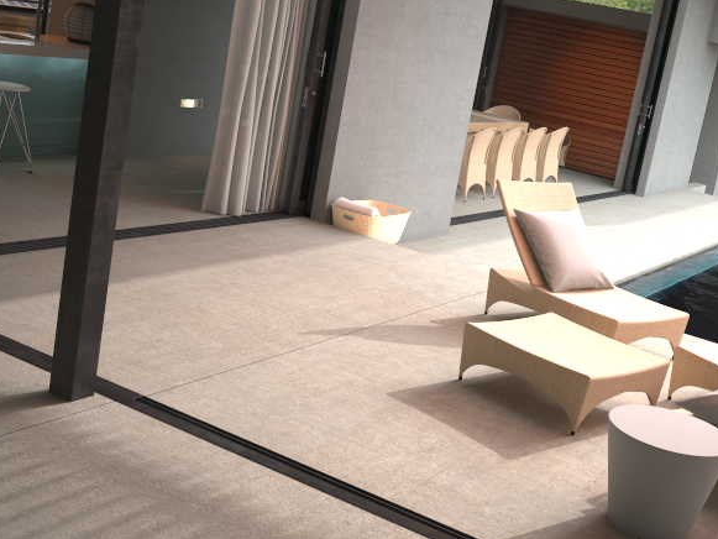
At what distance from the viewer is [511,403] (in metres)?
5.22

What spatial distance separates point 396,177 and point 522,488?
5260mm

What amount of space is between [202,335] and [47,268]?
1183 millimetres

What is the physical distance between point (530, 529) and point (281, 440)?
3.46 ft

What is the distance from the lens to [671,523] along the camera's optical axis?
3.97 metres

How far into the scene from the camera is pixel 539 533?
12.9ft

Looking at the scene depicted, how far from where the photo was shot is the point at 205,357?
515cm

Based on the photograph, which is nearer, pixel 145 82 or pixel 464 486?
pixel 464 486

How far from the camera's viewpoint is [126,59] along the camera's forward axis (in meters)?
4.10

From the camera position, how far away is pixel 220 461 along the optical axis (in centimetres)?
406

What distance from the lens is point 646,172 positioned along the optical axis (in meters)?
15.4

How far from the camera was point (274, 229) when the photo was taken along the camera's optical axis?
7.99 meters

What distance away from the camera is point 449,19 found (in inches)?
366

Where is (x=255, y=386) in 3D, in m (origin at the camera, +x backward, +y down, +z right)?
(-4.90, 0.52, -0.46)

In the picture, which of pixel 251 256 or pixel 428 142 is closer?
pixel 251 256

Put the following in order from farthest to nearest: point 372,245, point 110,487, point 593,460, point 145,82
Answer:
1. point 145,82
2. point 372,245
3. point 593,460
4. point 110,487

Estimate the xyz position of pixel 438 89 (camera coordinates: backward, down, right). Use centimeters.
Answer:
(-947, -157, 69)

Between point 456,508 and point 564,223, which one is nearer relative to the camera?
point 456,508

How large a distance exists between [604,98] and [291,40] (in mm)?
13193

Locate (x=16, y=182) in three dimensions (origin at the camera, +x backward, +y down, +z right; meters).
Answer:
(-7.95, -0.62, -2.42)

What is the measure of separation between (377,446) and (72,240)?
1446mm

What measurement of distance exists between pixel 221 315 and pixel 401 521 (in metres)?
2.26

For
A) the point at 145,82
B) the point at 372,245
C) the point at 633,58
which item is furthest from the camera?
the point at 633,58
